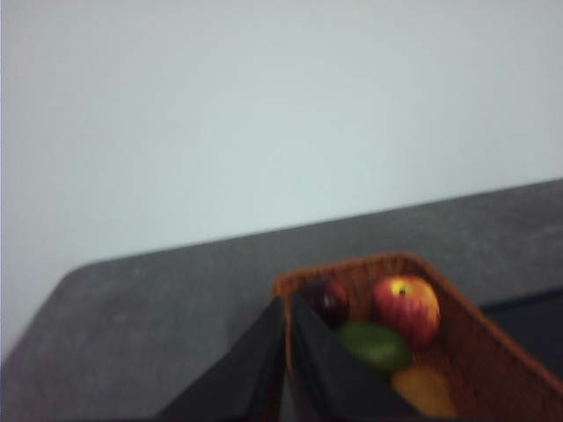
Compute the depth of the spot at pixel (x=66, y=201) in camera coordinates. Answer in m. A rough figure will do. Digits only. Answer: 0.69
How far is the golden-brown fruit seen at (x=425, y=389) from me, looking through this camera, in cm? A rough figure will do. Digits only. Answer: 32
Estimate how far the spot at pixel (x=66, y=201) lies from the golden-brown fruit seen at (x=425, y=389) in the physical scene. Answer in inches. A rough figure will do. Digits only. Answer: 25
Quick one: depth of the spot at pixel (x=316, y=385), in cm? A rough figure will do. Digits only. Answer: 8
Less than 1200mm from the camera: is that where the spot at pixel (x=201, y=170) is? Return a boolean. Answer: True
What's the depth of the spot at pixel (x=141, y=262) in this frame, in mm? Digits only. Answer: 718
